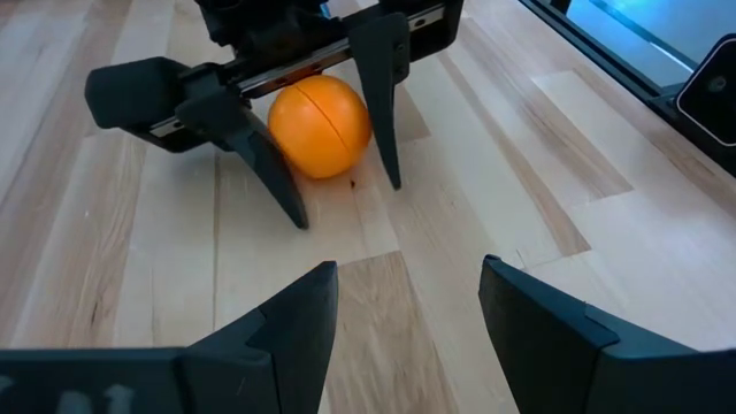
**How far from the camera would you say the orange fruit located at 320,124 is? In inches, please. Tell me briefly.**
The camera sees the orange fruit located at 320,124 at a depth of 7.0 inches.

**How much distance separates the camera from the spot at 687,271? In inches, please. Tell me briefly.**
The spot at 687,271 sits 6.8 inches from the camera.

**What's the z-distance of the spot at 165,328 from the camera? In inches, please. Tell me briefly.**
The depth of the spot at 165,328 is 6.6 inches.

